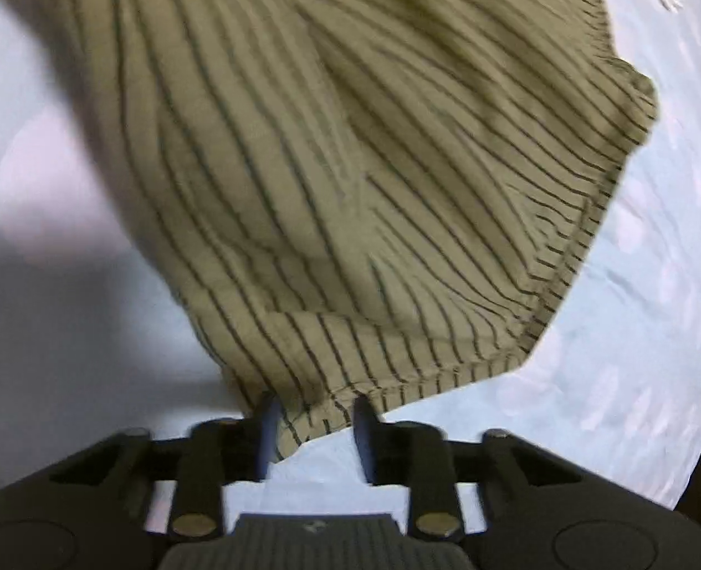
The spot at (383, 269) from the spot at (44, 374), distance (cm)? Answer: The distance is about 16.1 cm.
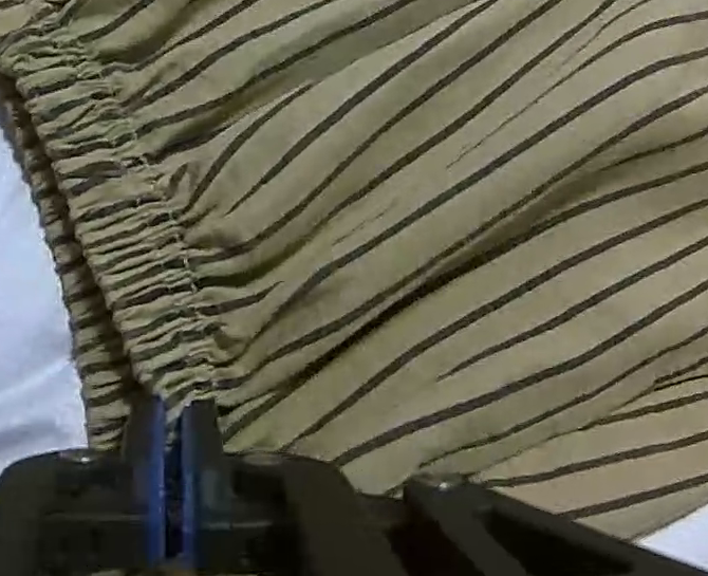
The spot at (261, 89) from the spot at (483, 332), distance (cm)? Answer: The distance is about 8.2 cm.
